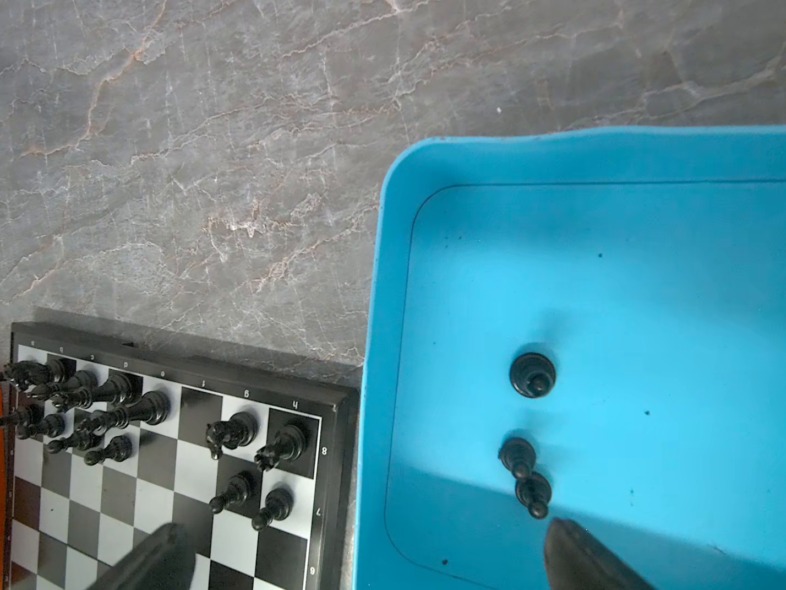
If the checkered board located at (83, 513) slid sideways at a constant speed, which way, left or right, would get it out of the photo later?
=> right
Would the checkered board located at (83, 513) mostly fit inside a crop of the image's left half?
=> yes
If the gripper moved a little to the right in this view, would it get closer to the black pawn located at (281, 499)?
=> no
